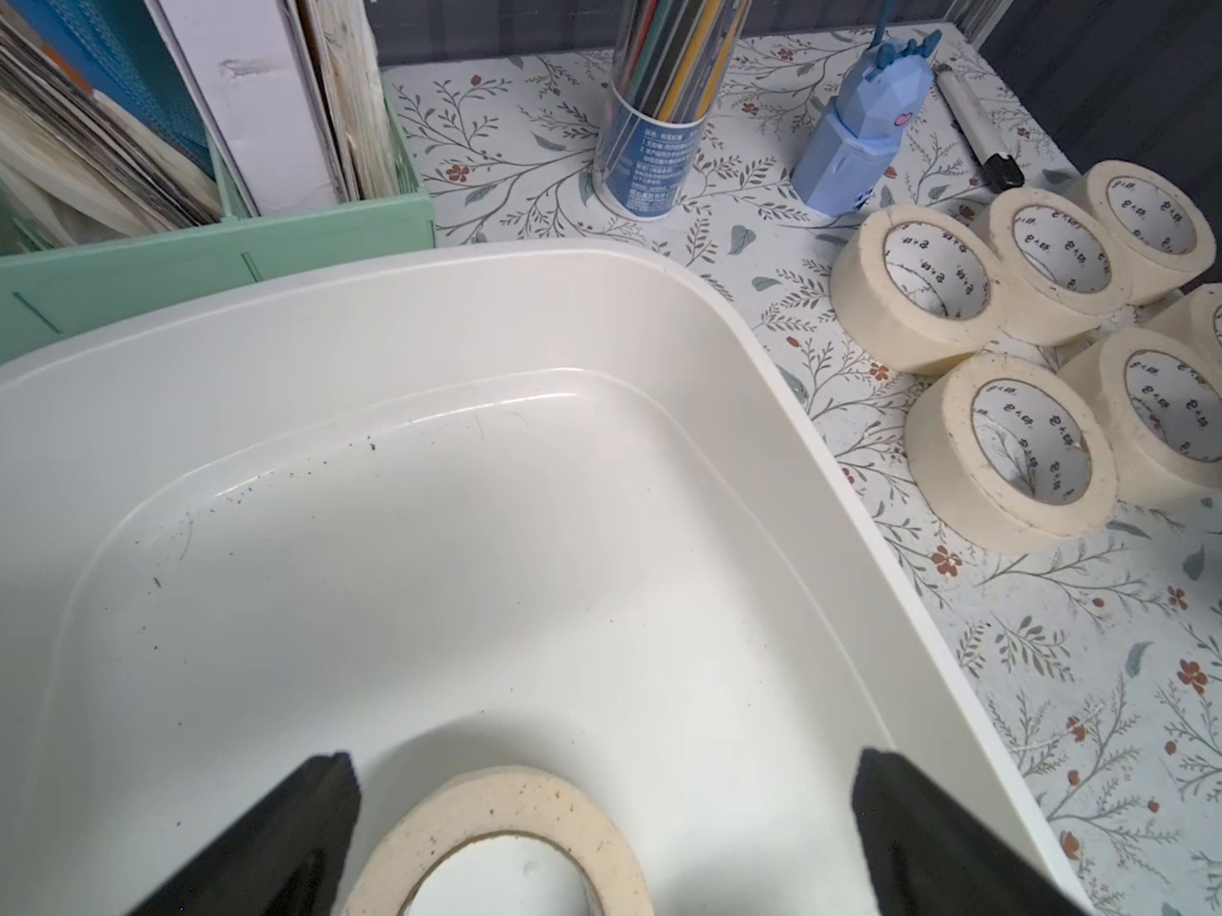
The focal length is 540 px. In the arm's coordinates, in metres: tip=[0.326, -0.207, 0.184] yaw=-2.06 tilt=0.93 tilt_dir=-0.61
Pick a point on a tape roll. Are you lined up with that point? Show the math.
Tape roll: pixel (506, 801)
Going straight down, the gripper lands at: (541, 766)
Gap right in the picture ≈ -0.013 m
Gap up in the picture ≈ -0.012 m
Picture right, in the arm's axes = (cos(yaw), sin(yaw)) = (cos(-2.06), sin(-2.06)) = (-0.470, -0.883)
Picture up, in the arm's axes = (-sin(yaw), cos(yaw)) = (0.883, -0.470)
Move = gap right × picture right + gap up × picture up = -0.013 × (-0.470, -0.883) + (-0.012) × (0.883, -0.470) = (-0.004, 0.017) m
New position = tip + move = (0.326, -0.207) + (-0.004, 0.017) = (0.322, -0.190) m
Length of the move = √((-0.004)² + 0.017²) = 0.017 m
Lined up (within 0.02 m)? 0.017 < 0.02, so yes
